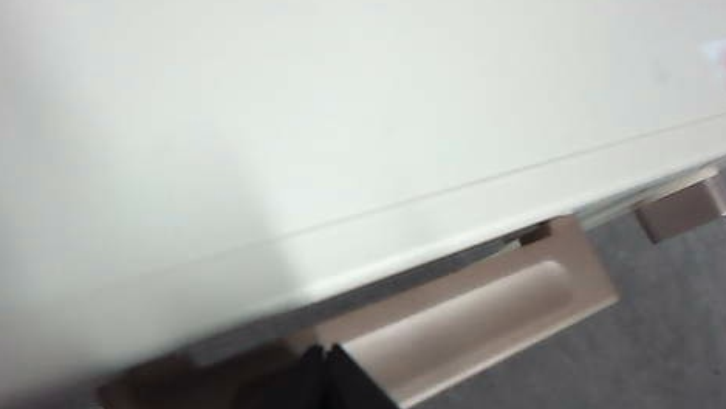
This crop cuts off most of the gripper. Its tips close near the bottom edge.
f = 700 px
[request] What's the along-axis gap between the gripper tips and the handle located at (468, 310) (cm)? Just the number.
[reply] 4.4
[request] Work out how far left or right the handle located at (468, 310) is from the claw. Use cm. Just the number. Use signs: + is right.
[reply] +3.3
